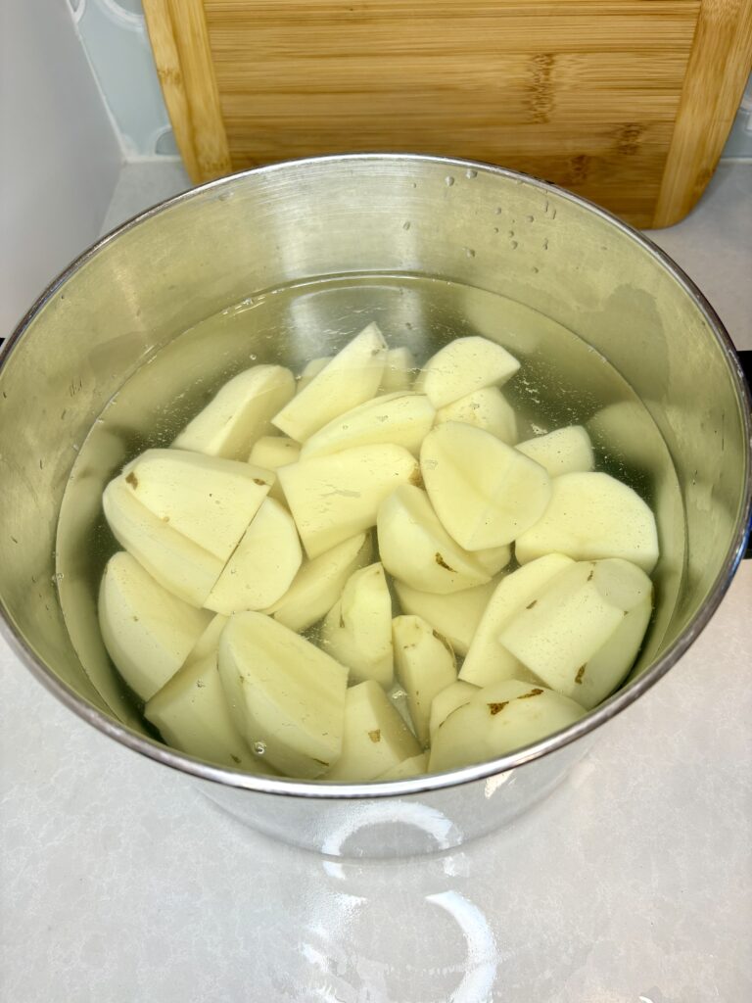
Let's figure out how wide the potato wedge at (x=283, y=695) is. No need to be exact.
Answer: 41 mm.
Estimate depth: the potato wedge at (x=283, y=695). No need to be exact.
Answer: 502 mm.
